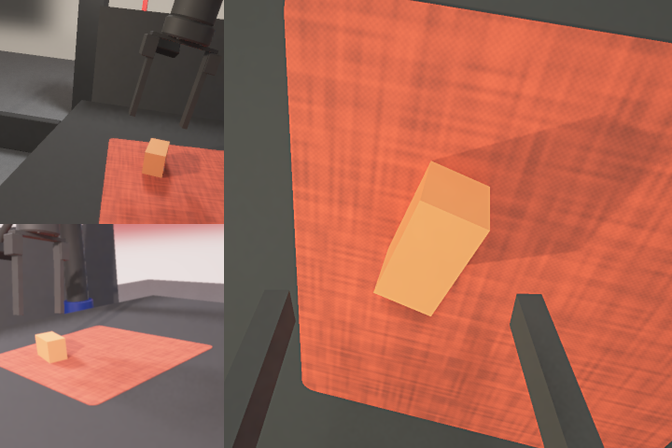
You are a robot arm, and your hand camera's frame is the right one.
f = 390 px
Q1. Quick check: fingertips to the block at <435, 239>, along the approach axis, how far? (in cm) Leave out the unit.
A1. 3.6

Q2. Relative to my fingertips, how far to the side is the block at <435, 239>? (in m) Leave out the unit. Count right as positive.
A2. 0.014

